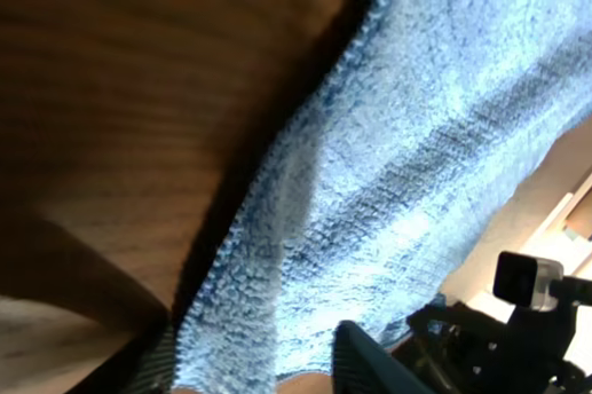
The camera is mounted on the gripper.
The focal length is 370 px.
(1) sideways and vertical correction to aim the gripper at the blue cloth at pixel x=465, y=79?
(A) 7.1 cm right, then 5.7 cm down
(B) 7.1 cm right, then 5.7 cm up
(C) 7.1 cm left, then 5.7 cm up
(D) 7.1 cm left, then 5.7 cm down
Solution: B
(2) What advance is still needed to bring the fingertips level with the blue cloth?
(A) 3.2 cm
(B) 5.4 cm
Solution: B
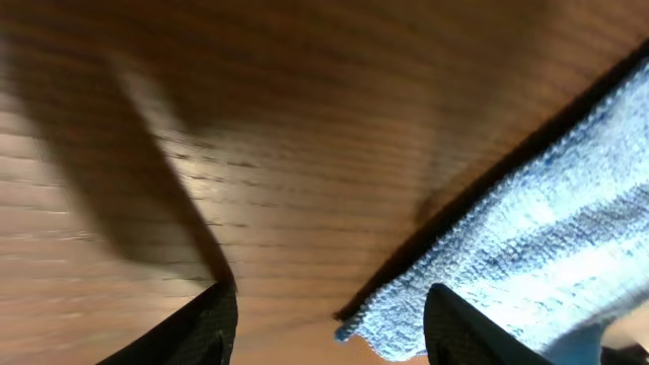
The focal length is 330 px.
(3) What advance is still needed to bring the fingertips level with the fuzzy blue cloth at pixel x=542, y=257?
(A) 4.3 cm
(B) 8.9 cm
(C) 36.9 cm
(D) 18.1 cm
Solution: A
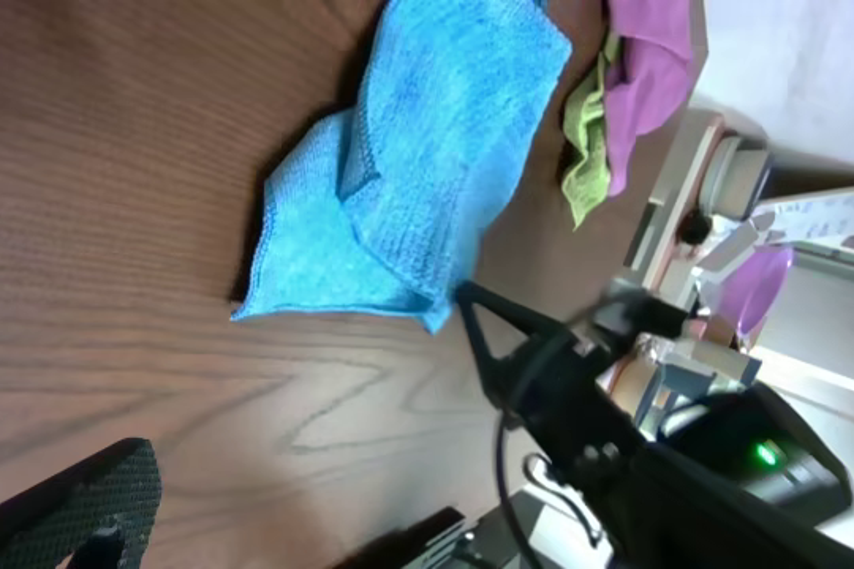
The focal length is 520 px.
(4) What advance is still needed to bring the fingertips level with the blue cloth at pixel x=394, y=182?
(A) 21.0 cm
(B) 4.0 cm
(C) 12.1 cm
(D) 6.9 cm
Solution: A
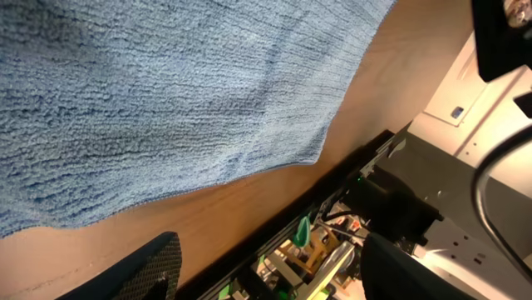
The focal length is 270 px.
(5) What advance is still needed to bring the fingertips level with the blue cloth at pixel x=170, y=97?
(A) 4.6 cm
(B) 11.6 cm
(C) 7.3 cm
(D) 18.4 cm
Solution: C
